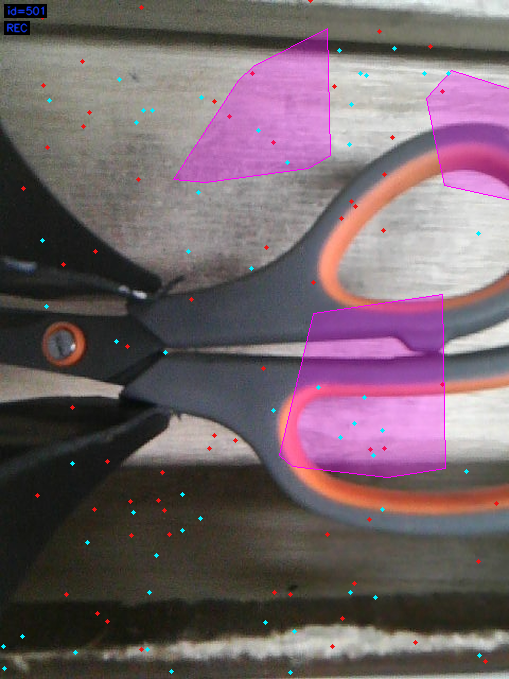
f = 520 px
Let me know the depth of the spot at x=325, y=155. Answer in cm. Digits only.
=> 15.2
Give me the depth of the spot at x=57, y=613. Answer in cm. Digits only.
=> 11.2
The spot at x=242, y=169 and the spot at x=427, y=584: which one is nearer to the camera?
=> spot at x=427, y=584
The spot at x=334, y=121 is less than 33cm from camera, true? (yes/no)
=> Yes.
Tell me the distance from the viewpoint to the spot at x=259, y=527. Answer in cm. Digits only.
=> 15.0
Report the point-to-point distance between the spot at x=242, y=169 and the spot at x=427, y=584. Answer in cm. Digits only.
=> 11.9
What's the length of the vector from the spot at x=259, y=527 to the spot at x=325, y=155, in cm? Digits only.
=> 11.0
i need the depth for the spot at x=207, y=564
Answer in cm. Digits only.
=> 13.2
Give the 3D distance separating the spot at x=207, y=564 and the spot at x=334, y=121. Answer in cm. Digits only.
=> 12.5
